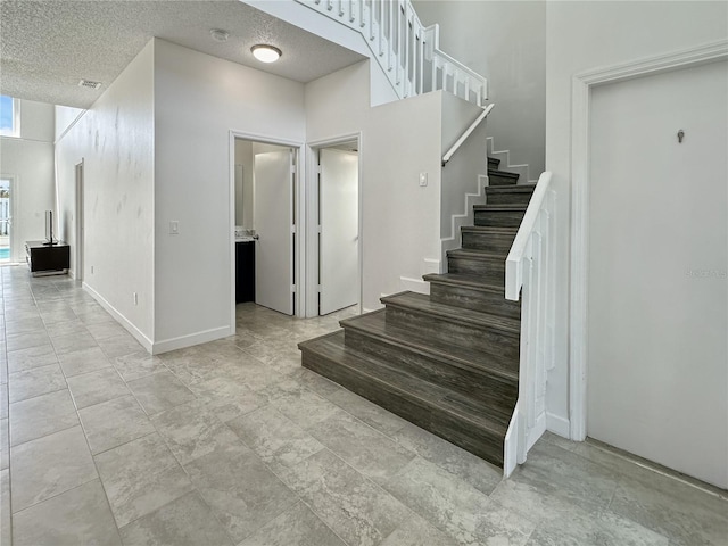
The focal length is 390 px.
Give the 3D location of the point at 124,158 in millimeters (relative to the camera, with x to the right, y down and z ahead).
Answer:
(-2525, -1206, 4070)

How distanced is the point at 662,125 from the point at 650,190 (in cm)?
32

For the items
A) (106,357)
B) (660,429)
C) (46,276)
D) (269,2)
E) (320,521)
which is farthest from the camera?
(46,276)

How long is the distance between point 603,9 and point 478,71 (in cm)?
323

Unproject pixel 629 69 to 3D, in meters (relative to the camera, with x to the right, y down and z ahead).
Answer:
(1.34, -1.03, 1.95)

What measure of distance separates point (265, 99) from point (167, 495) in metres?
3.72

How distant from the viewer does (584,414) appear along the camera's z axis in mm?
2213

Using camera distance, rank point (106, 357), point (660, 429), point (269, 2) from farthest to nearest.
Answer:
point (106, 357) → point (269, 2) → point (660, 429)

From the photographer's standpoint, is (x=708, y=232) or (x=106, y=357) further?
(x=106, y=357)

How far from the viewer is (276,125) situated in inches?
168

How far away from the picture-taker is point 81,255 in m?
6.98

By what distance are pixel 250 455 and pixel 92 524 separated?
70 centimetres

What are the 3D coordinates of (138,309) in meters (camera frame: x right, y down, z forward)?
(-2.27, 0.37, 3.88)

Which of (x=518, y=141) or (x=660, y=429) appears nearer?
(x=660, y=429)

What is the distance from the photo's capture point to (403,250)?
12.1 ft

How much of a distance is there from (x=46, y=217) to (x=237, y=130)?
315 inches

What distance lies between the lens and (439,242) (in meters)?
3.37

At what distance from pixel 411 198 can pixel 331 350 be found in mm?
1557

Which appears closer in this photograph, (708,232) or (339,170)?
(708,232)

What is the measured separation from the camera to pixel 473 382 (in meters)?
2.31

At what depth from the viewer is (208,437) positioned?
2.22m

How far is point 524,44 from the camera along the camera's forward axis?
4.59 metres

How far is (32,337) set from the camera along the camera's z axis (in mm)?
3916
